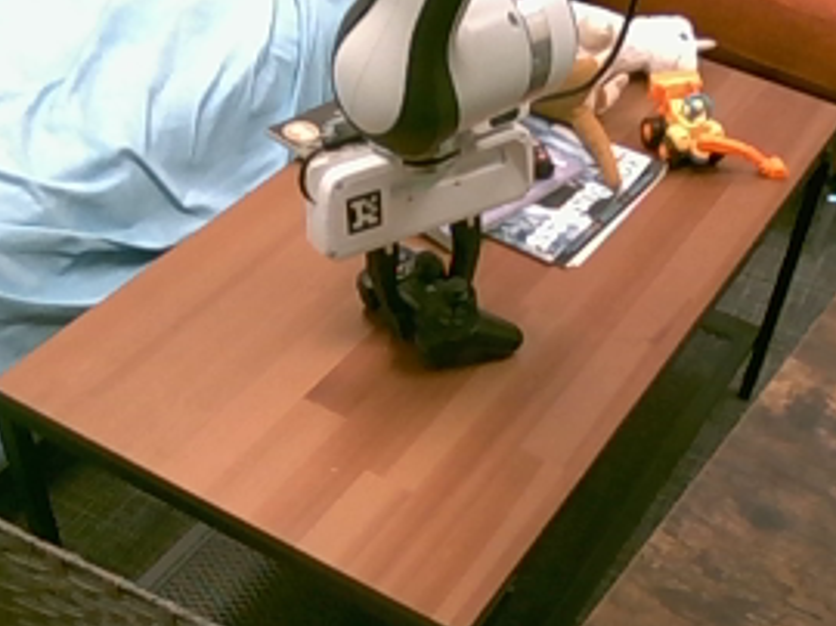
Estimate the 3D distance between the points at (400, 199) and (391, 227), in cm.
2.3
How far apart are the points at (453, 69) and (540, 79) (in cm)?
9.5
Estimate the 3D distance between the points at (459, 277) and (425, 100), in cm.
30.4
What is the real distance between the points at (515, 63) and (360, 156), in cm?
18.0
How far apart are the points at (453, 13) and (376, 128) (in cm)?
9.7
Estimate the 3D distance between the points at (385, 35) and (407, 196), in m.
0.21
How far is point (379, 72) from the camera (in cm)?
76.2
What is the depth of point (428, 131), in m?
0.77
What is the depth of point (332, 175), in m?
0.92
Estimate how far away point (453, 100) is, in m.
0.76
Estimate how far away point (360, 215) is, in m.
0.95
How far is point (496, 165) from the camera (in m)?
0.99
